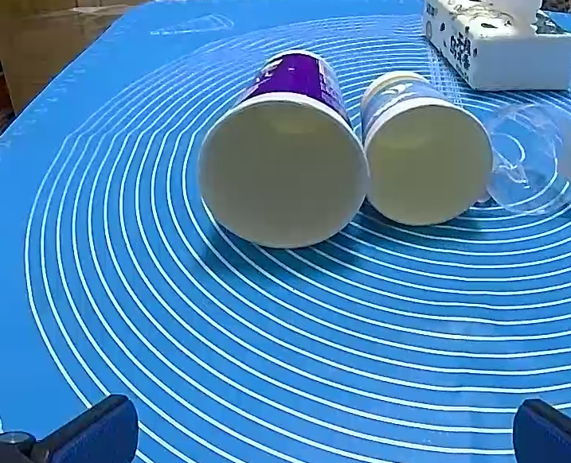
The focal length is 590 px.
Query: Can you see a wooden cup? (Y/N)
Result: N.
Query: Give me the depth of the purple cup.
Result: 26.9 centimetres.
